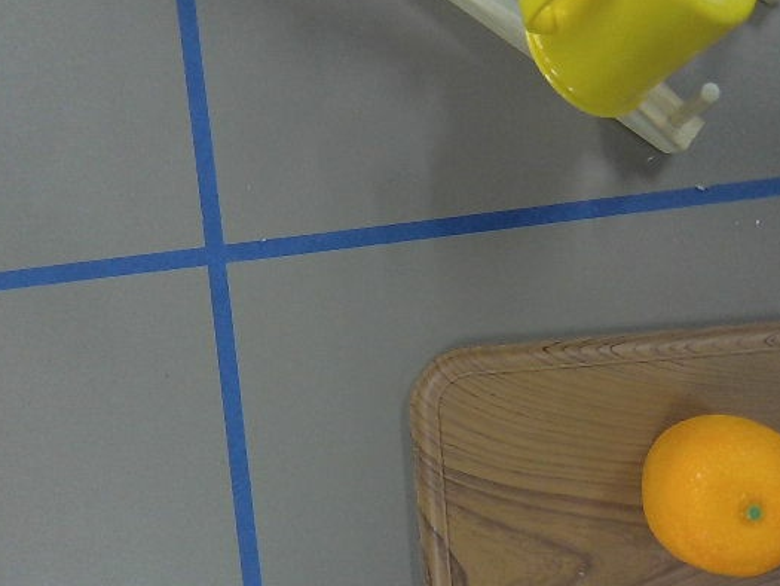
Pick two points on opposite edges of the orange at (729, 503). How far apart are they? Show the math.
Actual size: about 7.2 cm
Edges: (729, 415), (729, 574)
Size in the image = 574 - 415 = 159 px
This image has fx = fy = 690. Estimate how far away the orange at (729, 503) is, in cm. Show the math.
Distance = focal length * actual size / size in the image = 690 * 7.2 / 159 = 31.2 cm
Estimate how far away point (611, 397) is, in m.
0.358
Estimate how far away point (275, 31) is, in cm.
37.5
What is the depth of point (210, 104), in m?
0.375
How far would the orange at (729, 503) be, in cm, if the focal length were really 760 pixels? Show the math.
Distance = focal length * actual size / size in the image = 760 * 7.2 / 159 = 34.4 cm
